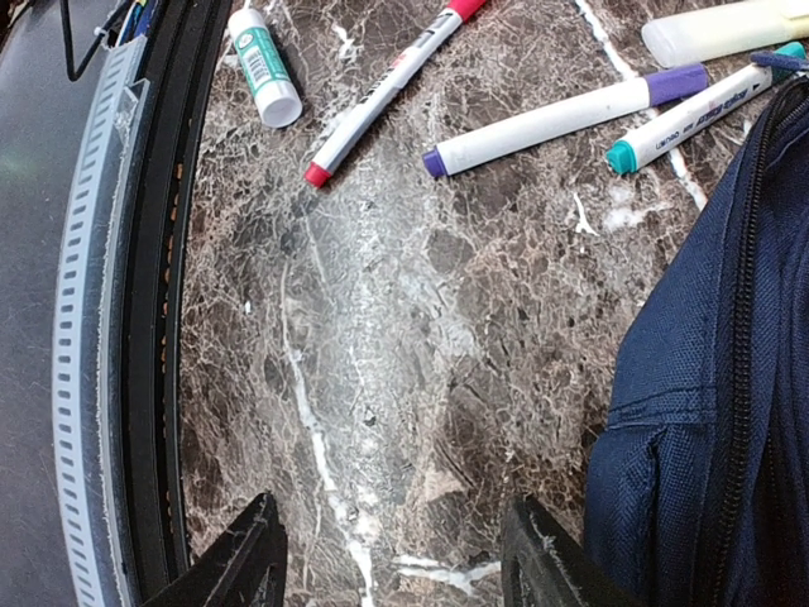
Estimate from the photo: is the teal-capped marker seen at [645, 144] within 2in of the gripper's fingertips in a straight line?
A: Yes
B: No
B
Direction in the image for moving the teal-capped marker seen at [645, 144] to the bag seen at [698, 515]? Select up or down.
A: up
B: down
B
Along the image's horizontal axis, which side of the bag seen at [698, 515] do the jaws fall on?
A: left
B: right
A
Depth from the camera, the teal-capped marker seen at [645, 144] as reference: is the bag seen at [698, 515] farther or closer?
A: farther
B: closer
B
